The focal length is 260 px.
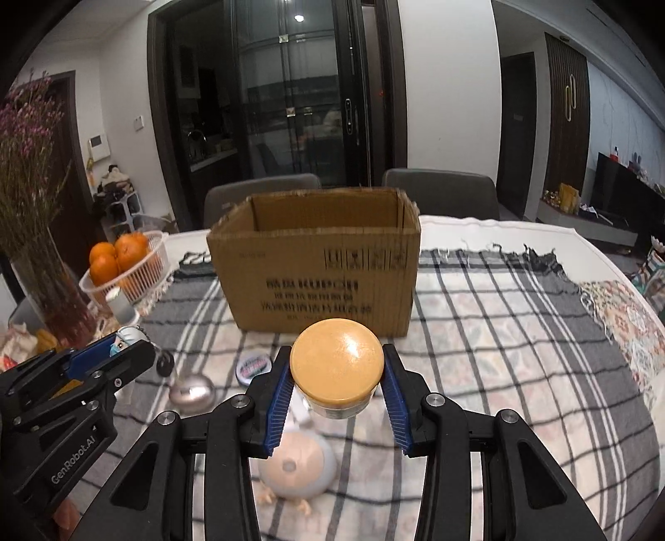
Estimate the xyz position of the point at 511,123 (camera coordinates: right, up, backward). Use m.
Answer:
(2.157, 2.007, -2.126)

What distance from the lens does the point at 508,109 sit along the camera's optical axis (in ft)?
6.770

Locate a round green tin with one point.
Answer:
[253,366]

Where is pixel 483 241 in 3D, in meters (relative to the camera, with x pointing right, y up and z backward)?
(0.345, 0.106, -0.522)

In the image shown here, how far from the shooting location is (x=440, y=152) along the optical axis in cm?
122.1

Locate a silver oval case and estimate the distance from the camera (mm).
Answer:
(191,393), 238 mm

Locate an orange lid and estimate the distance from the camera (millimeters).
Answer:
[336, 368], 100 millimeters

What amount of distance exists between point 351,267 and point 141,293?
46.6 cm

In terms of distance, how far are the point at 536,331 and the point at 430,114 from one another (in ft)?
4.260

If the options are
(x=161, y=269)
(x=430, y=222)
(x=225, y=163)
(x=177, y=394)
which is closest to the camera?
(x=177, y=394)

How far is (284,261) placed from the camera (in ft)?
0.863

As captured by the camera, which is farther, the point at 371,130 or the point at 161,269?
the point at 371,130

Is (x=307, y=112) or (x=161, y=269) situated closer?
(x=161, y=269)

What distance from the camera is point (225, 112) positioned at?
103.56 inches

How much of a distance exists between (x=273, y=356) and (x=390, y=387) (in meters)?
0.246

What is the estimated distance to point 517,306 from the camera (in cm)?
34.3

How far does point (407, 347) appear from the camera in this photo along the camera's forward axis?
0.309 metres

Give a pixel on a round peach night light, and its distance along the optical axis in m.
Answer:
[297, 468], 0.173 m

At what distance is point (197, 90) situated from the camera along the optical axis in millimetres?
1862

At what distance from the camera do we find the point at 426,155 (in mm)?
1243

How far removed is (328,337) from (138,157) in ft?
6.654
